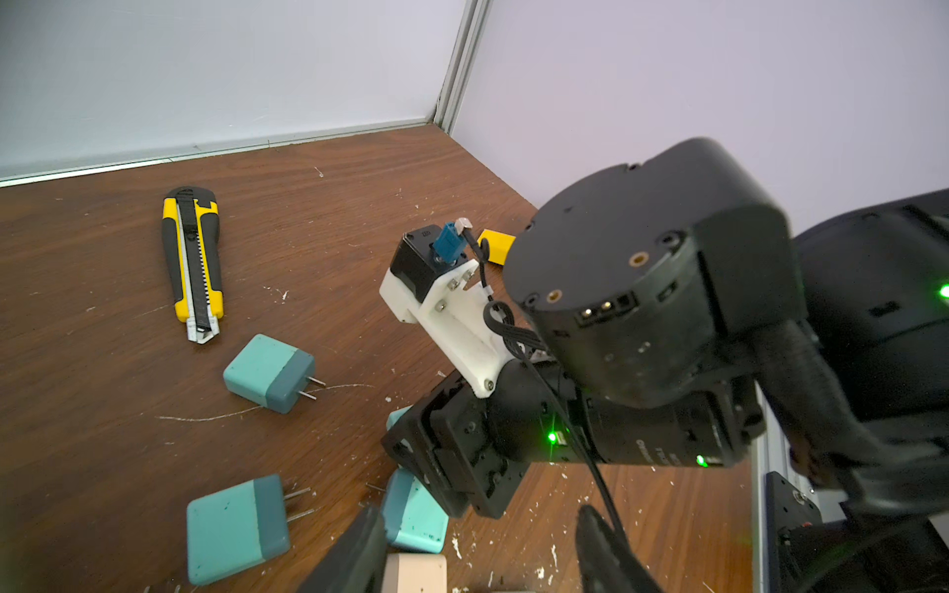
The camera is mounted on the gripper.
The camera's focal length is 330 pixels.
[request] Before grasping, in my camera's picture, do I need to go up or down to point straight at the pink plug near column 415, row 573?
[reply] Down
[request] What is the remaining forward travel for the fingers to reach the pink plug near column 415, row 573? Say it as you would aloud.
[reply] Five centimetres
